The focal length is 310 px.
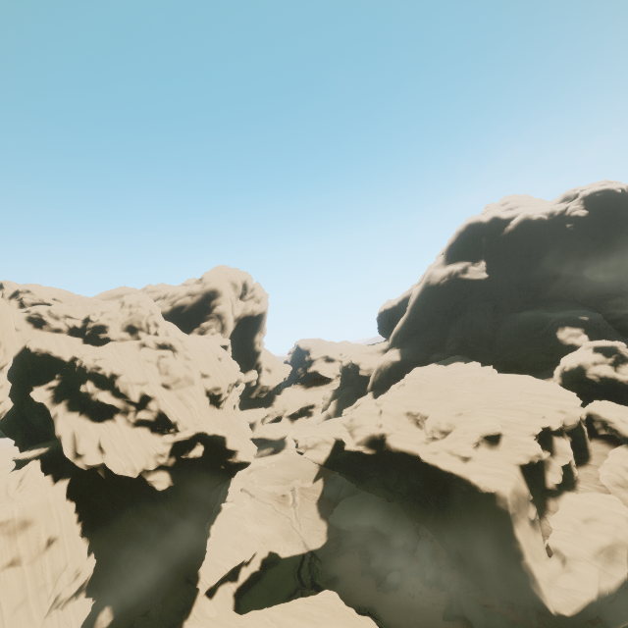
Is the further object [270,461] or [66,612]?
[270,461]

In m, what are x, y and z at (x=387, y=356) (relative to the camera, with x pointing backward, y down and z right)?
(-69.31, 9.42, 16.14)

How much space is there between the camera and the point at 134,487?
3703cm

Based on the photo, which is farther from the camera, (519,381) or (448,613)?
(519,381)

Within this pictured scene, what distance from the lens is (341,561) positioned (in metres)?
45.0

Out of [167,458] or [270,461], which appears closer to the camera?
[167,458]

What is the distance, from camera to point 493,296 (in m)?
63.2

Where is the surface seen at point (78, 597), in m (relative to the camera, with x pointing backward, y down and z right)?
(-30.88, 27.84, -23.11)

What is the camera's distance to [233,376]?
55.8m

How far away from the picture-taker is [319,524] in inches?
2121

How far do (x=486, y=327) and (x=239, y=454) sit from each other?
48950mm

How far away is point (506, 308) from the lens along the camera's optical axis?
6309cm

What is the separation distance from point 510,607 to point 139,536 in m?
37.1

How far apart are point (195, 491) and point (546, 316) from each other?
2430 inches

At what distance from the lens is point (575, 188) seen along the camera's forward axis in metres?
66.9

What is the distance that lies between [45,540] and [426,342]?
64.6 meters

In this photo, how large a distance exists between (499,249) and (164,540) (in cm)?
7779

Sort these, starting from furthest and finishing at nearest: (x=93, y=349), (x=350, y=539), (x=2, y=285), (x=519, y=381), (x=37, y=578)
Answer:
1. (x=2, y=285)
2. (x=93, y=349)
3. (x=350, y=539)
4. (x=519, y=381)
5. (x=37, y=578)

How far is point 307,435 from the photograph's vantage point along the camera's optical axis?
4916cm

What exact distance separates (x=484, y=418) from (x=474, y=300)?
35056 mm

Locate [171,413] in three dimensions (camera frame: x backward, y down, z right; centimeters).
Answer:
(-4281, 1358, -1947)

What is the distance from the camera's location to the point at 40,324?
171 feet

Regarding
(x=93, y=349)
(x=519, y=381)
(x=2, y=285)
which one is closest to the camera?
(x=519, y=381)
